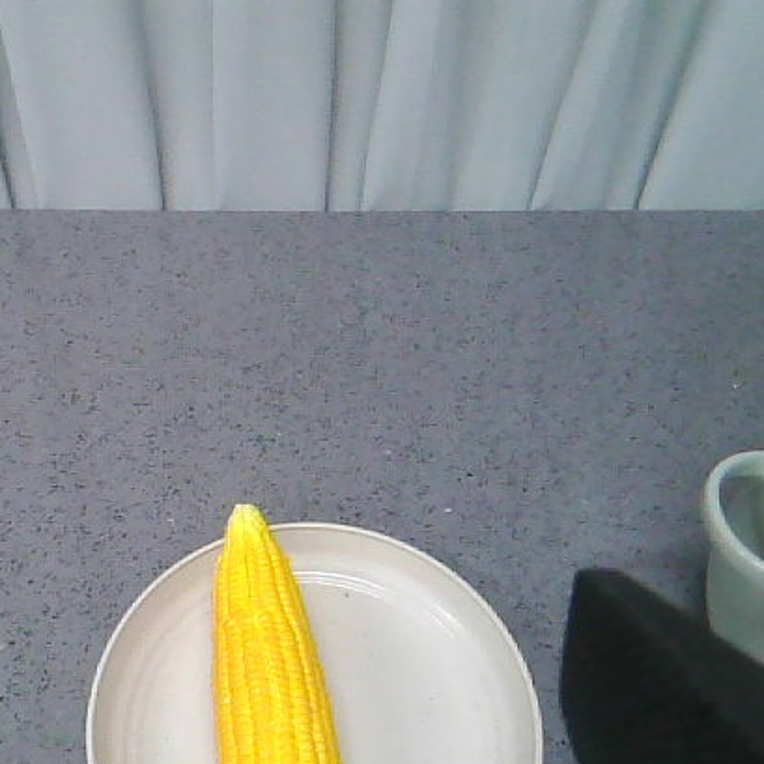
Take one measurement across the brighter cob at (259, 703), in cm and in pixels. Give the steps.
True span ≈ 4.7 cm
Opposite edges: (216, 707), (328, 697)
Span in the image = sqrt((328 - 216)^2 + (707 - 697)^2) = 112 px
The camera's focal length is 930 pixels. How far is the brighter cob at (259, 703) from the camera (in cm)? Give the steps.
Distance = focal length * true span / span in the image = 930 * 4.7 / 112 = 39.0 cm
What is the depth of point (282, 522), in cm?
51.1
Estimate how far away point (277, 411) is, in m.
0.571
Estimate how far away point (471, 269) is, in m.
0.671
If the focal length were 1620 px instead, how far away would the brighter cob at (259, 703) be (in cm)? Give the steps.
Distance = focal length * true span / span in the image = 1620 * 4.7 / 112 = 68.0 cm
